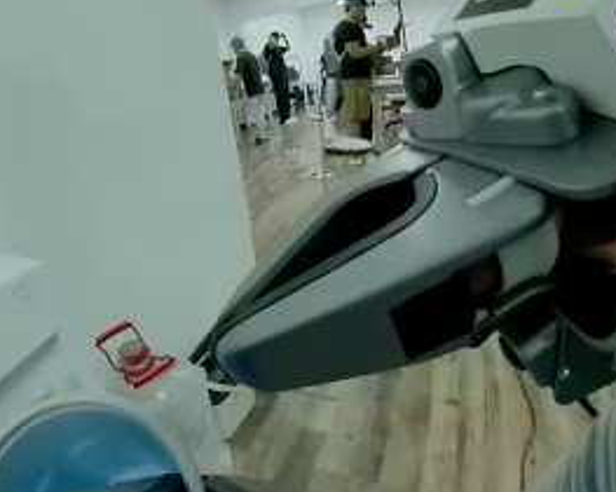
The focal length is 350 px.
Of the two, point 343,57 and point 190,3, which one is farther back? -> point 343,57
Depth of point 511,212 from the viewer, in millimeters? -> 88
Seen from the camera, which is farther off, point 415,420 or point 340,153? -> point 340,153
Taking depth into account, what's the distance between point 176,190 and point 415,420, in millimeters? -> 1093
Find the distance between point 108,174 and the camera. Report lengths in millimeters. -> 814
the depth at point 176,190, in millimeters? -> 1120
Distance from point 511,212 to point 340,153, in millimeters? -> 2730
